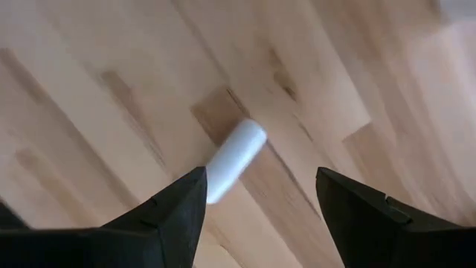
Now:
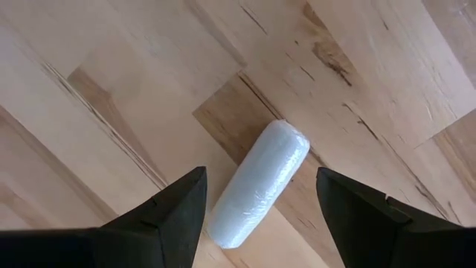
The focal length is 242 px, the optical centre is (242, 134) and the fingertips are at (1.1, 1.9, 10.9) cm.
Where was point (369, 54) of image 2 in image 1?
[308, 83]
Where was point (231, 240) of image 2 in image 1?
[212, 198]
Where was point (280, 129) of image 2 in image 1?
[250, 125]
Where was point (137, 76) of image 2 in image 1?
[154, 78]
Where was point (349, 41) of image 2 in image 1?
[296, 73]
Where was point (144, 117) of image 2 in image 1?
[155, 108]
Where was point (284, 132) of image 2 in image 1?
[251, 126]
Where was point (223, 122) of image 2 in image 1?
[210, 116]
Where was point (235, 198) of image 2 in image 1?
[215, 169]
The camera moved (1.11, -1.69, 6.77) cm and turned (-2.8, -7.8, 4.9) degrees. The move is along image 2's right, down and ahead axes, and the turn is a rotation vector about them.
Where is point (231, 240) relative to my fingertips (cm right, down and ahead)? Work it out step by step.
Same point in image 1: (212, 198)
Lens distortion: small
Without the rotation = (212, 198) rotated by (2.8, 7.8, -4.9) degrees = (250, 186)
Parallax in y = 186 − 240 = -54 px
Pixels from centre = 186 − 134 = 52 px
Depth = (focal length × move down − pixels from centre × move ahead) ÷ parallax = (242 × (-1.69) − 52 × 6.77) ÷ (-54) = (-408.98 − 352.04) ÷ (-54) = -761.02 ÷ (-54) = 14.1 cm
Right of the camera = (x − centre x) × depth ÷ focal length = (231 − 242) × 14.1 ÷ 242 = -0.6 cm
Down from the camera = (y − centre y) × depth ÷ focal length = (240 − 134) × 14.1 ÷ 242 = 6.2 cm
From the fingertips = (right, down, depth) − fingertips = (-0.6, 6.2, 14.1) − (1.1, 1.9, 10.9) = (-1.7, 4.3, 3.2) cm
Between the fingers? no
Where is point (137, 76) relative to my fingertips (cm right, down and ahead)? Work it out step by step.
Same point in image 1: (154, 78)
Lens distortion: small
Without the rotation = (154, 78) rotated by (2.8, 7.8, -4.9) degrees = (184, 74)
Parallax in x = 184 − 137 = 47 px
Pixels from centre = 184 − 242 = -58 px
Depth = (focal length × move right − pixels from centre × move ahead) ÷ parallax = (242 × 1.11 − (-58) × 6.77) ÷ 47 = (268.62 − (-392.66)) ÷ 47 = 661.28 ÷ 47 = 14.1 cm
Right of the camera = (x − centre x) × depth ÷ focal length = (137 − 242) × 14.1 ÷ 242 = -6.1 cm
Down from the camera = (y − centre y) × depth ÷ focal length = (76 − 134) × 14.1 ÷ 242 = -3.4 cm
From the fingertips = (right, down, depth) − fingertips = (-6.1, -3.4, 14.1) − (1.1, 1.9, 10.9) = (-7.2, -5.3, 3.2) cm
Between the fingers? no
